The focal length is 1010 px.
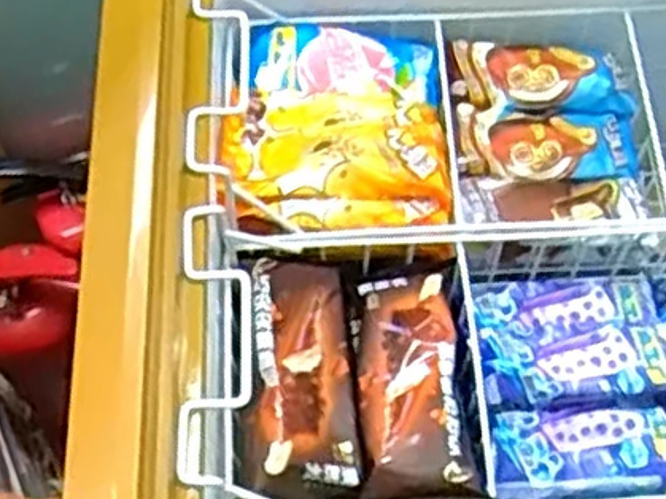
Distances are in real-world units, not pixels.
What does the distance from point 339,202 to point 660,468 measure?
31.5 centimetres

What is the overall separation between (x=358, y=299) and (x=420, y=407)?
126 mm

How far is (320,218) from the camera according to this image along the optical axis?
2.591 ft

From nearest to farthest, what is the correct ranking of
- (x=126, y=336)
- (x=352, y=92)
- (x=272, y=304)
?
(x=126, y=336), (x=272, y=304), (x=352, y=92)

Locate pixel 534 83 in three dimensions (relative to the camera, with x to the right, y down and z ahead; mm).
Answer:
(179, -147, 884)

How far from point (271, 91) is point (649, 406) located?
1.306 ft

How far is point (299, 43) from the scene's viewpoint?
871 millimetres

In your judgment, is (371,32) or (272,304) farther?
(371,32)

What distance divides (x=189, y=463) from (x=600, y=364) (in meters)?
0.34

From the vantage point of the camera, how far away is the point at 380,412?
73.3cm

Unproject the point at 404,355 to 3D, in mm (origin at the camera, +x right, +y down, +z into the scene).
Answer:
(54, 79, 756)

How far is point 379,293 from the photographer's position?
79.0 centimetres

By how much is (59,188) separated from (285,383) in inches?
17.74

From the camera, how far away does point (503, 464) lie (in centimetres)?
74.8

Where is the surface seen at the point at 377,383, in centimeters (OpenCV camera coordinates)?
(3.3, 9.9, 74.7)

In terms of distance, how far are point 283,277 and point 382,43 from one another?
0.24 metres

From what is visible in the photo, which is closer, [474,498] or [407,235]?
[474,498]

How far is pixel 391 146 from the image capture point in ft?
2.67

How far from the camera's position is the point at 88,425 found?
64.5 centimetres

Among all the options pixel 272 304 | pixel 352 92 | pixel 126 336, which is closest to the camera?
pixel 126 336

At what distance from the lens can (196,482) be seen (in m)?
0.61

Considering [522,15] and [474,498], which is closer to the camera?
[474,498]

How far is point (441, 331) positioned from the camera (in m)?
0.77
